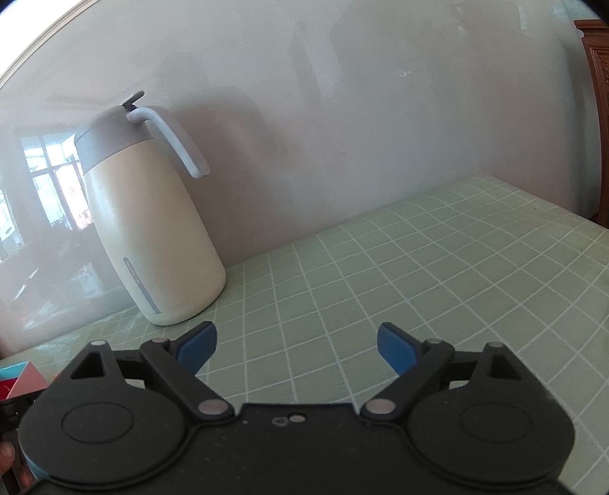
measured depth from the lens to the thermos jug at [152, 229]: 27.1 cm.
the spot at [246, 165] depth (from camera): 37.8 cm.
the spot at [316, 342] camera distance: 22.2 cm.
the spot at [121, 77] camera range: 29.4 cm.
